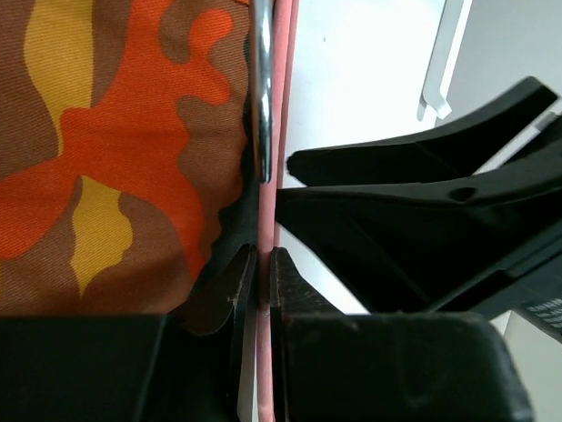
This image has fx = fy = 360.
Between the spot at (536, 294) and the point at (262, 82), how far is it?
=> Roughly 5.0 inches
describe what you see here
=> A close-up shows black gripper parts around a thin pink strip and a shiny metal rod, with orange, brown and yellow patterned cloth on the left and a pale background on the right.
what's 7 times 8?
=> 7 times 8 is 56.
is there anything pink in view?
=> Yes, a thin pink strip runs down the middle.
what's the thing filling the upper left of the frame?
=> It's a piece of cloth with a camouflage-style pattern.
